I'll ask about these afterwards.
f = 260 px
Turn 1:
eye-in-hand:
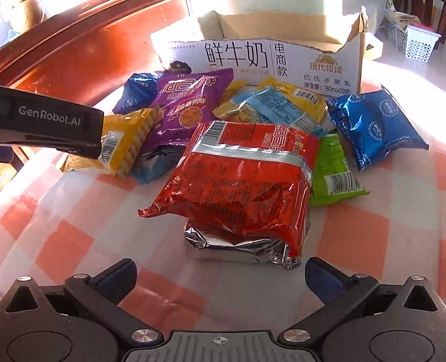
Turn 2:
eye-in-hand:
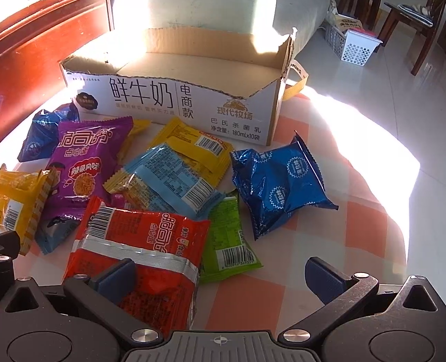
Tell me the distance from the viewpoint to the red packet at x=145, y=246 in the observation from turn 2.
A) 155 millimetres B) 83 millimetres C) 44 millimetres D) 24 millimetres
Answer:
A
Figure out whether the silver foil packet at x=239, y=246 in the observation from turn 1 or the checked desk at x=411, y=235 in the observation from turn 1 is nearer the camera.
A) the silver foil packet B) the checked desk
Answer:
A
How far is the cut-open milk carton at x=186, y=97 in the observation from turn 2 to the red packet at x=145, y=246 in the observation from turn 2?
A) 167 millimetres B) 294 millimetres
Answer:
A
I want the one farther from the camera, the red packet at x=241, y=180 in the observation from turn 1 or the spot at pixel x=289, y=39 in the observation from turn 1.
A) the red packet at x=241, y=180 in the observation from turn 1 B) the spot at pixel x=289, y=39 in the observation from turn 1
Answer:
B
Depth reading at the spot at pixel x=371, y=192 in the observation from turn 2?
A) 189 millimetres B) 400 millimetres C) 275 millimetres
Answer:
C
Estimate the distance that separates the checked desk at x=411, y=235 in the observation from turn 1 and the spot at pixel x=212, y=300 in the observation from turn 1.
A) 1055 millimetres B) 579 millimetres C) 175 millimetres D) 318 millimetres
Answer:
C
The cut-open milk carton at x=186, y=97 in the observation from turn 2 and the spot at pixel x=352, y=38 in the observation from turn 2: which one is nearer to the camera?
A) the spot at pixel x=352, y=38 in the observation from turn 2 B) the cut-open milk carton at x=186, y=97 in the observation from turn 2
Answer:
B
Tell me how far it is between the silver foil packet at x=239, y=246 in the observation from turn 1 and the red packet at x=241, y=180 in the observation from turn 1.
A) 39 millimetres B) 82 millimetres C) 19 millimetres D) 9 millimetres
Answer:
A
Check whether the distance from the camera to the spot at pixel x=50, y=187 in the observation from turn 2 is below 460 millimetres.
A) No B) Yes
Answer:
B
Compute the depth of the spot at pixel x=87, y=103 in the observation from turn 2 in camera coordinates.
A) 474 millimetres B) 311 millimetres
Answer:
B
